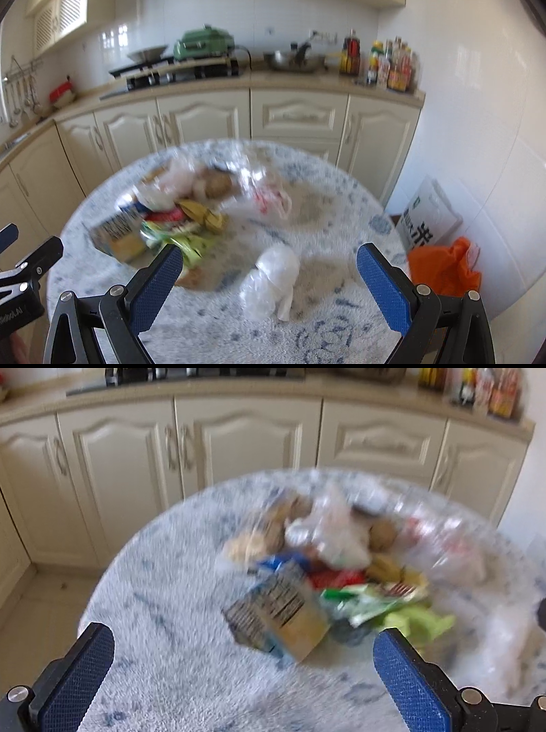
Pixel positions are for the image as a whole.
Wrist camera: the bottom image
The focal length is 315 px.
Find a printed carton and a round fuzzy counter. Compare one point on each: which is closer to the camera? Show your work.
Printed carton: at (276, 615), depth ~ 23.2 cm
Round fuzzy counter: at (190, 714), depth ~ 20.5 cm
Compare the depths: 20.5 < 23.2
Closer to the camera: round fuzzy counter
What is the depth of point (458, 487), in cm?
86.6
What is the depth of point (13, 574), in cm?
110.4
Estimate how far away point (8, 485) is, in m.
0.989
